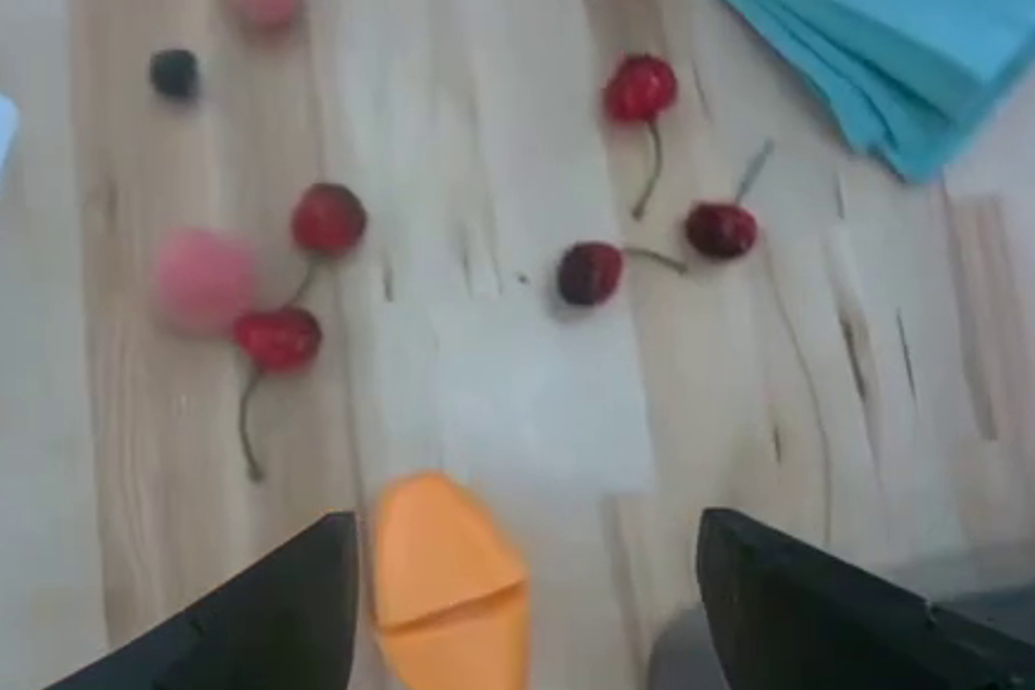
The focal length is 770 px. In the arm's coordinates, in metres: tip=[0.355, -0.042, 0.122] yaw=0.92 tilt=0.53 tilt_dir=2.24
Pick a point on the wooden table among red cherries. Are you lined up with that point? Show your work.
Wooden table among red cherries: at (638, 91)
Going straight down, the gripper lands at: (441, 532)
Error right in the image ≈ 0.067 m
Error up in the image ≈ 0.146 m
Image right, in the arm's axes = (cos(yaw), sin(yaw)) = (cos(0.92), sin(0.92)) = (0.606, 0.796)
Image up, in the arm's axes = (-sin(yaw), cos(yaw)) = (-0.796, 0.606)
Move = error right · image right + error up · image up = 0.067 · (0.606, 0.796) + 0.146 · (-0.796, 0.606) = (-0.076, 0.142) m
New position = tip + move = (0.355, -0.042) + (-0.076, 0.142) = (0.279, 0.100) m
Length of the move = √((-0.076)² + 0.142²) = 0.161 m
Lined up (within 0.02 m)? 0.161 ≥ 0.02, so no
